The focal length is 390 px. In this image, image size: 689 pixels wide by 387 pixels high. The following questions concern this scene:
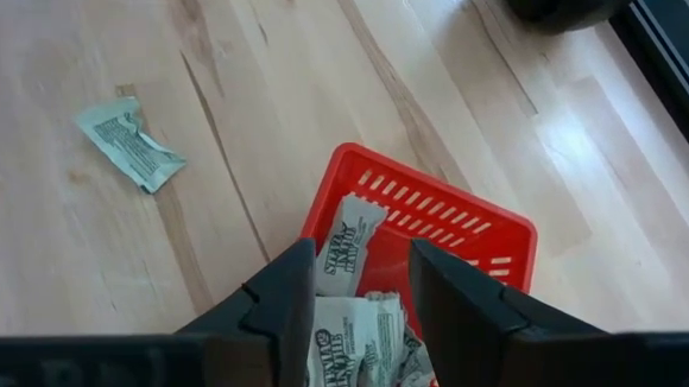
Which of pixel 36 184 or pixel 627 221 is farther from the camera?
pixel 627 221

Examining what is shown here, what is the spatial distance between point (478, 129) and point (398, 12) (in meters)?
0.107

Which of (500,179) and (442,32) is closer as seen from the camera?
(500,179)

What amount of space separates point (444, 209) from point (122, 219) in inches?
6.69

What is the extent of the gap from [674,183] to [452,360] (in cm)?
33.0

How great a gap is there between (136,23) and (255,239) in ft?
0.509

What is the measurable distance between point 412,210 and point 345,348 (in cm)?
7.9

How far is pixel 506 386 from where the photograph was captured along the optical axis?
2.49 inches

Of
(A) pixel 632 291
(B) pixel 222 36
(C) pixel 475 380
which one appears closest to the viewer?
(C) pixel 475 380

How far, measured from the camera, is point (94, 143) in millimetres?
208

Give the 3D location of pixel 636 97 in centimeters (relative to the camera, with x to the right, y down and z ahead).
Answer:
(24.4, -8.0, 32.7)

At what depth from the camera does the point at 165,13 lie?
0.797 ft

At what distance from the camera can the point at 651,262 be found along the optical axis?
0.280 metres

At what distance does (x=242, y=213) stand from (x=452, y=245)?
0.407 ft

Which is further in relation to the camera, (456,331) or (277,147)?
(277,147)

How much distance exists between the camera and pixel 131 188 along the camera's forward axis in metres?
0.207

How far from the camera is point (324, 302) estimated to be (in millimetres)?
195

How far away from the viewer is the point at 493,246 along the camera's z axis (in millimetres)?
211

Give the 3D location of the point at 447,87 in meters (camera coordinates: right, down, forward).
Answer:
(0.074, -0.077, 0.281)

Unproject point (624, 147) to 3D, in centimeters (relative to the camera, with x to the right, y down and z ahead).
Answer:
(21.9, -3.6, 30.7)

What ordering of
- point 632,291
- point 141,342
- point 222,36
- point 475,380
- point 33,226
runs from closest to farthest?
1. point 141,342
2. point 475,380
3. point 33,226
4. point 222,36
5. point 632,291

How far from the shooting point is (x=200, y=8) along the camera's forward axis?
0.820ft

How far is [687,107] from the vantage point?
1.066ft
